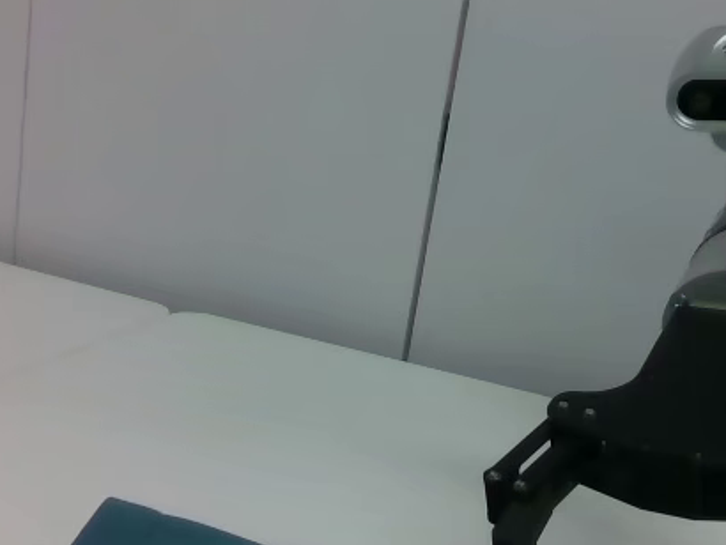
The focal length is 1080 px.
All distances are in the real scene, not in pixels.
The Euclidean distance from pixel (193, 390) to pixel (378, 391) measures 14 centimetres.
From where the picture was taken, pixel (238, 524) is about 55 centimetres away.
From the look of it, pixel (200, 87) is 90 centimetres from the camera.
distance from pixel (238, 524) to pixel (200, 87) is roughly 46 centimetres
The depth of pixel (415, 248) is 88 centimetres.
Measured point to point, pixel (415, 248) and pixel (401, 402) are 15 centimetres apart.
The estimated depth of pixel (365, 110) from the camera is 87 centimetres.
From where the picture was taken, pixel (378, 391) is about 79 centimetres away.
